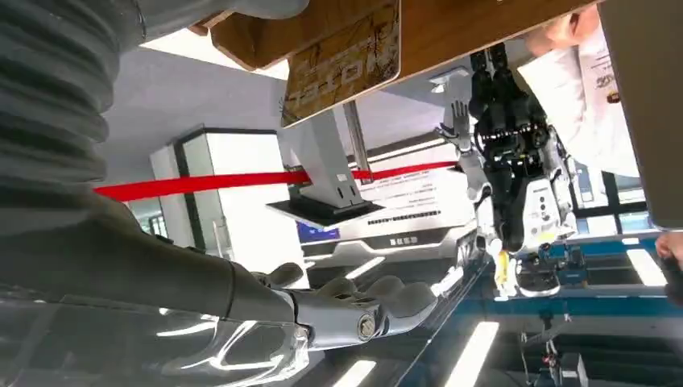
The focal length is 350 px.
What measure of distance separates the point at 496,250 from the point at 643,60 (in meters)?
1.82

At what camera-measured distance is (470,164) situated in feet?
6.14

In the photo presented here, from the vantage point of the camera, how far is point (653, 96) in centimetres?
19.2

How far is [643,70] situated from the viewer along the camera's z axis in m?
0.20

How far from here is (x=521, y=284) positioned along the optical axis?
6.395ft

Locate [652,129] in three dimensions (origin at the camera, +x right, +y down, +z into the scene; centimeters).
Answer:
(17.1, -3.7, 18.9)

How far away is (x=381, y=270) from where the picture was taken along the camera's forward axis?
7929 millimetres

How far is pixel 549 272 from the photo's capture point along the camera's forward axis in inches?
76.76

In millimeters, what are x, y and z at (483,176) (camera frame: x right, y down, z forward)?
(750, -102, 1838)

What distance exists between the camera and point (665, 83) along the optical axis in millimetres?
189

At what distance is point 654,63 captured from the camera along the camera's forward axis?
19.3cm

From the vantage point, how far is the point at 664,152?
0.607ft

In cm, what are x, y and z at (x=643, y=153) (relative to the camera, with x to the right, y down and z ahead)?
(16.7, -2.4, 19.1)
